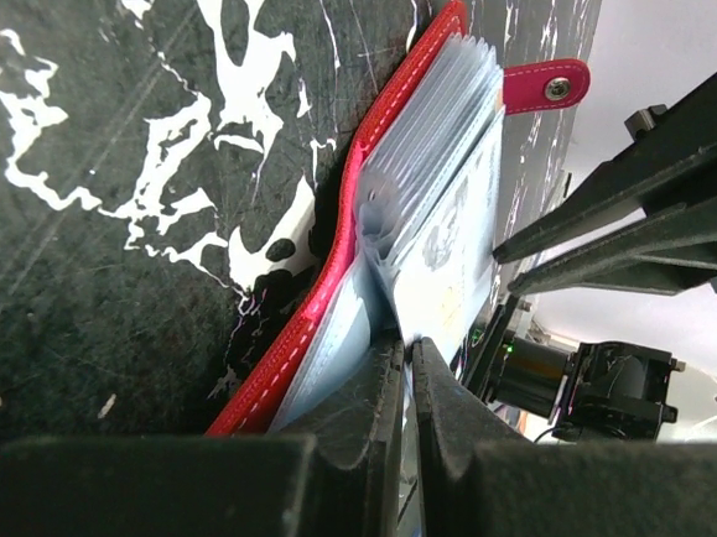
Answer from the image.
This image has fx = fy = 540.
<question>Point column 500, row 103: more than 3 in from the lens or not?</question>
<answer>Yes</answer>
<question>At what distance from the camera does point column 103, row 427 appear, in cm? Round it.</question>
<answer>8 cm</answer>
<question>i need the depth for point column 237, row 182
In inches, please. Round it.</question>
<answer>4 in</answer>
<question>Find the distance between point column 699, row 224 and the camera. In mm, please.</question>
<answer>146 mm</answer>
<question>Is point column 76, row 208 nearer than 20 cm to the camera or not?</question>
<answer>Yes</answer>
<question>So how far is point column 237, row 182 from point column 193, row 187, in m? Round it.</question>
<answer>0.01 m</answer>
